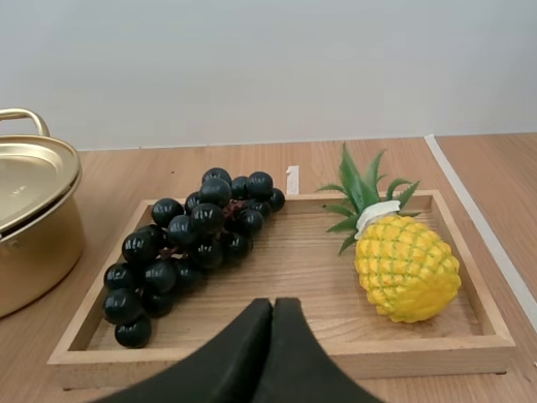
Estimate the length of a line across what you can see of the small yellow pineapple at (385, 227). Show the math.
Real size ~ 12.8 cm
Opposite edges: (343, 156), (435, 313)
Apparent size = sqrt((435 - 343)**2 + (313 - 156)**2) = 182 px
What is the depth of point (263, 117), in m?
0.471
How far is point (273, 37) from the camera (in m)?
0.419
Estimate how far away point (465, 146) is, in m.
0.474
